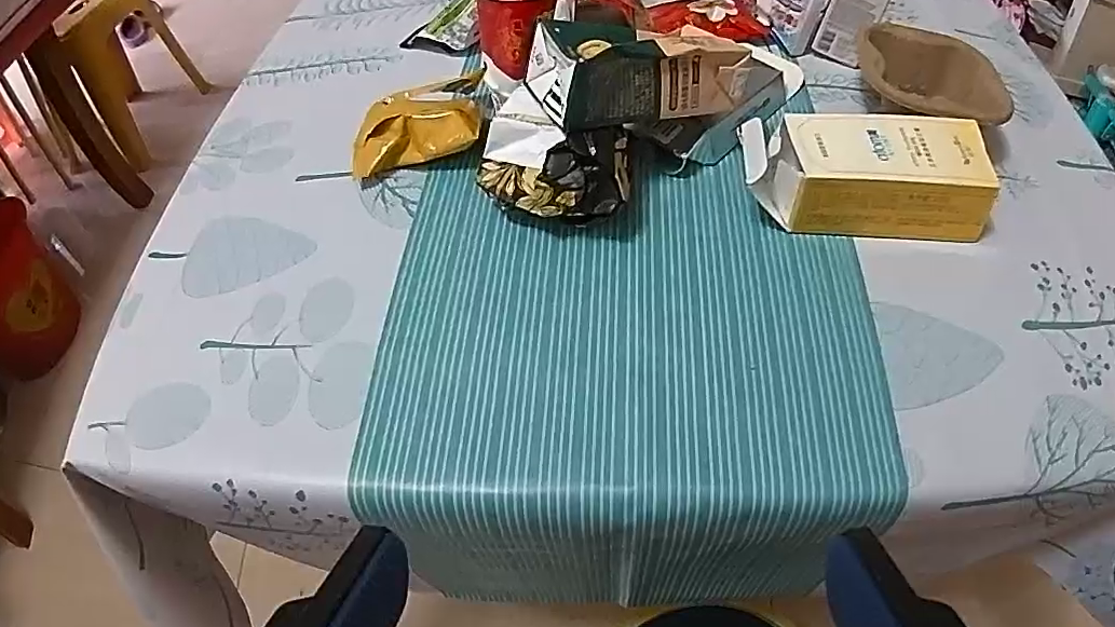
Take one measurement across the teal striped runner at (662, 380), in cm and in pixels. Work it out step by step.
Physical span ≈ 22.9 cm
Edges: (372, 380), (885, 380)
Apparent span = 885 − 372 = 513 px
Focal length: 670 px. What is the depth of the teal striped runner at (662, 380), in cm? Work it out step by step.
Distance = focal length × physical span ÷ apparent span = 670 × 22.9 ÷ 513 = 29.9 cm
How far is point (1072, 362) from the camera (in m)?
0.289
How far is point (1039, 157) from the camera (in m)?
0.379
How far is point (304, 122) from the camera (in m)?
0.385
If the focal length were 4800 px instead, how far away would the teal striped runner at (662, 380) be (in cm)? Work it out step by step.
Distance = focal length × physical span ÷ apparent span = 4800 × 22.9 ÷ 513 = 214.3 cm
